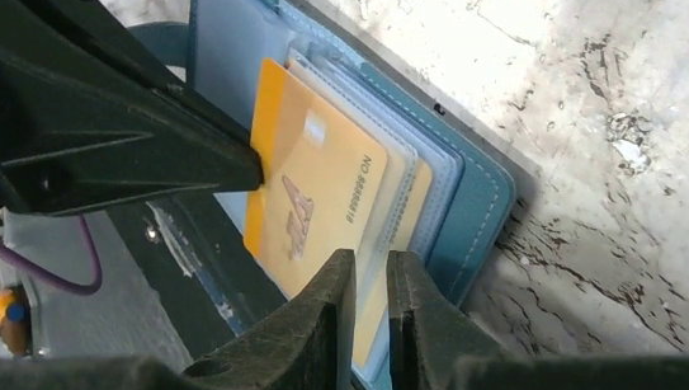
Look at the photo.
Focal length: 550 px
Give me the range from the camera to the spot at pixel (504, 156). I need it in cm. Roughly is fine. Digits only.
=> 13
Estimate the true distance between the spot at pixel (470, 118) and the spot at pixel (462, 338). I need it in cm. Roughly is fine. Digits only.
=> 7
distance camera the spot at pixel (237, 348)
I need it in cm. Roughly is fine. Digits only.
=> 8
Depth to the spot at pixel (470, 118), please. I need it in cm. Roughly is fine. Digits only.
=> 14
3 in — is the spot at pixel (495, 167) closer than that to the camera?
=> no
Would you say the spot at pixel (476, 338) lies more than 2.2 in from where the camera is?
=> yes
